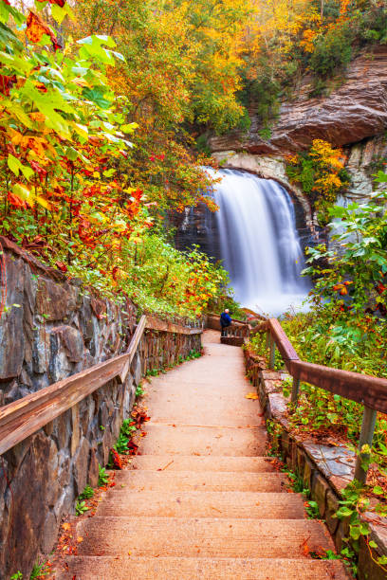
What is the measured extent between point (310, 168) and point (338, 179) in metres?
1.92

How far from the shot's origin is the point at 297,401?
116 inches

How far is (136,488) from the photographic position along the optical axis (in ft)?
7.86

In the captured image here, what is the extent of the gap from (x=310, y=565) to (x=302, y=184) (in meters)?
21.6

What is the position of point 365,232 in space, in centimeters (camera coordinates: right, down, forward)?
(143, -48, 259)

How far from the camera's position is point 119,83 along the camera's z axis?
321 inches

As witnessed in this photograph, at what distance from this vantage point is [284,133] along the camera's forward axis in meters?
20.3

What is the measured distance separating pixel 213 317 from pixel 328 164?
12.0m

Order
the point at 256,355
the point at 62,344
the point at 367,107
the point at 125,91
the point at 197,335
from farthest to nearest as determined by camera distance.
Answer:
the point at 367,107
the point at 197,335
the point at 125,91
the point at 256,355
the point at 62,344

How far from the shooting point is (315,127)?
19.2 metres

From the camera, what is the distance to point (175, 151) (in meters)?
10.6

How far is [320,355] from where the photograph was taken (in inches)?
135

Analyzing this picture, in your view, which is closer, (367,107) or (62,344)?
(62,344)

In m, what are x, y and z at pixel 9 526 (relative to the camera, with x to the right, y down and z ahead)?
(-0.78, 1.01, 1.33)

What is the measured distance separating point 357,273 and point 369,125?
19944 mm

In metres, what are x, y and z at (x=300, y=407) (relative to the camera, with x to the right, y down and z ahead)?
(0.97, 1.07, 2.83)

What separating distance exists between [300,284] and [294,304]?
80.4 inches

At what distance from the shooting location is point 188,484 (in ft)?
8.06

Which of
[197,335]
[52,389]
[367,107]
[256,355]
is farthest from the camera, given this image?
[367,107]

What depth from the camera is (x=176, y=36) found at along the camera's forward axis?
9.58m

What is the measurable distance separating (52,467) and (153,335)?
139 inches

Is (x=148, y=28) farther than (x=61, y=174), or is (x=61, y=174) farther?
(x=148, y=28)

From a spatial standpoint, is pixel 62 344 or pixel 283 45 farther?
pixel 283 45
